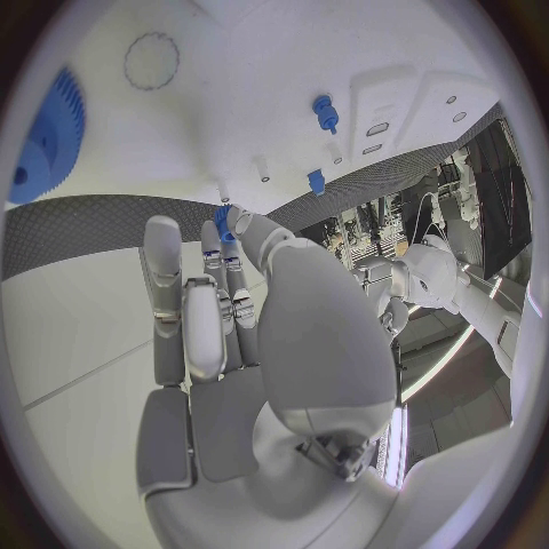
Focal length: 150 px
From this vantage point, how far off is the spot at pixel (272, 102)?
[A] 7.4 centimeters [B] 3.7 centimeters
A

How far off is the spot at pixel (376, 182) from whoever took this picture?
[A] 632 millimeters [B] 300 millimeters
B

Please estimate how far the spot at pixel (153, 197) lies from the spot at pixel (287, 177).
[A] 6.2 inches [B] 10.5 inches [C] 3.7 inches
A

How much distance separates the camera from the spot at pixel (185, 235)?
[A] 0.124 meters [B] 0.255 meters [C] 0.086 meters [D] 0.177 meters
B

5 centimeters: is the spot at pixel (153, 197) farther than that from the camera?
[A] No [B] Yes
B

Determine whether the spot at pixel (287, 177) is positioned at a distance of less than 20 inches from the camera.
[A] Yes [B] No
A

